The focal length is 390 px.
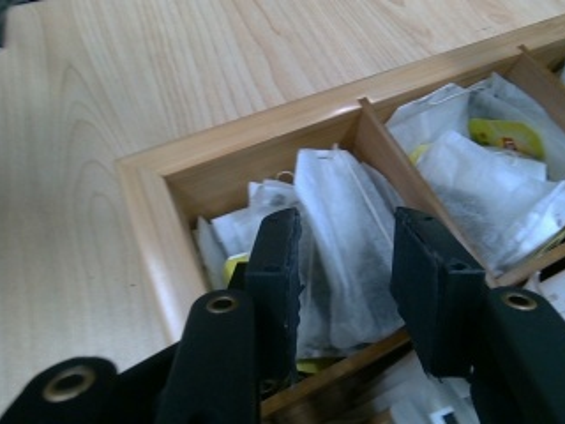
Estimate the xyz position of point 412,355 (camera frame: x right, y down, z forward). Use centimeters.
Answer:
(3.2, 3.5, 9.2)

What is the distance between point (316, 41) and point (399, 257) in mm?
205

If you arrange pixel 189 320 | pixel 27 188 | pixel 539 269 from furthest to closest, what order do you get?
pixel 27 188, pixel 539 269, pixel 189 320

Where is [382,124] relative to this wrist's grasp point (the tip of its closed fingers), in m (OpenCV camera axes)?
(0.015, -0.035, 0.012)

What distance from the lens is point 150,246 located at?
106mm

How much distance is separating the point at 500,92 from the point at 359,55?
0.12 metres

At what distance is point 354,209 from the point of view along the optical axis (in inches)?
4.59

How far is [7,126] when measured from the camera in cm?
22.1

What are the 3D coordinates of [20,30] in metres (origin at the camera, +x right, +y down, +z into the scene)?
(-0.166, -0.116, 0.258)

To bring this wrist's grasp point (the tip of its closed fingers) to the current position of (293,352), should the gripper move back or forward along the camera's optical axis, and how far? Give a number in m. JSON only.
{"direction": "back", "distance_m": 0.034}

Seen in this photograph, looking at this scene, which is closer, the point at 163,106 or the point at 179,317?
the point at 179,317

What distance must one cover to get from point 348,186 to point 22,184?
0.17 m

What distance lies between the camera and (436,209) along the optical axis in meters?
0.10

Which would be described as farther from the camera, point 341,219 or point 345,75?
point 345,75

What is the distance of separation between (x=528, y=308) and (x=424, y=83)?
0.09m

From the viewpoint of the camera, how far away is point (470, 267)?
0.209ft

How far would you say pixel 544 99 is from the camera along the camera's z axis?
0.13 meters

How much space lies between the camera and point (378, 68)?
237 mm

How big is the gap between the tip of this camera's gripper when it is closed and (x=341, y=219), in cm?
0.5

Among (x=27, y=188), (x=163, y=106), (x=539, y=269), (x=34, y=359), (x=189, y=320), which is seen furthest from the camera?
(x=163, y=106)

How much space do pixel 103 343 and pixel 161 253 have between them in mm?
84

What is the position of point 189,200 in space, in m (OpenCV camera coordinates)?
(-0.029, -0.004, 0.126)

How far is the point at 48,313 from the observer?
171mm

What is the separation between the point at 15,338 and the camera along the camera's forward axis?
167 mm

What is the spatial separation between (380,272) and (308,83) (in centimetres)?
15.6

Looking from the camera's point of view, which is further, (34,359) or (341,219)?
(34,359)

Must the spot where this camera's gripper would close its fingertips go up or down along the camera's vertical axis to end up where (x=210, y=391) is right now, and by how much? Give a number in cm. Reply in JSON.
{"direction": "down", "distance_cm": 1.6}
